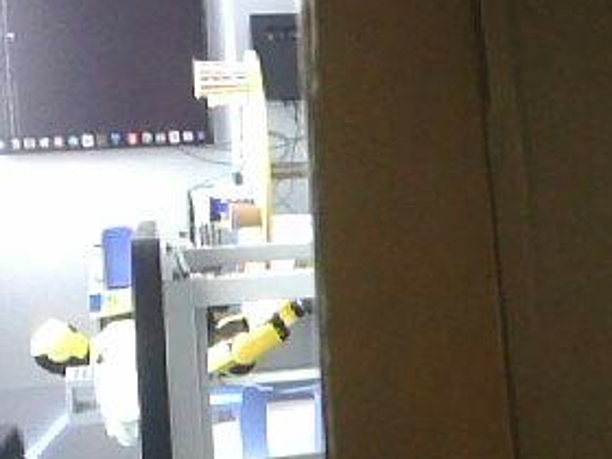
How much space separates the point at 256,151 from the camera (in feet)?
11.68

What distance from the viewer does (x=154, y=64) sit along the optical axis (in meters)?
6.26

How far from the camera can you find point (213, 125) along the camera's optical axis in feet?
20.62

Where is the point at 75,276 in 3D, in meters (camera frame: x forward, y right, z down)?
(6.391, -1.334, 0.272)

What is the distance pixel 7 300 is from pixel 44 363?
2.86 m

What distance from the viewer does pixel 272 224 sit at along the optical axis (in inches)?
141.53

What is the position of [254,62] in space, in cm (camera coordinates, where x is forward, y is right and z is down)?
(364.1, -17.2, -56.5)

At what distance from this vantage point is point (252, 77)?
142.42 inches

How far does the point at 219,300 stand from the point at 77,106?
4.63 metres

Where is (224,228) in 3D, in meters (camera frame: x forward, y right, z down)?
(3.670, -0.275, -0.004)

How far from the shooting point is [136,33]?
6.24 metres

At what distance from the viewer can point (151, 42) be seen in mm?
6253

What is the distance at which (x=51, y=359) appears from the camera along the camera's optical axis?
11.775ft

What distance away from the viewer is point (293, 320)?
11.833 feet
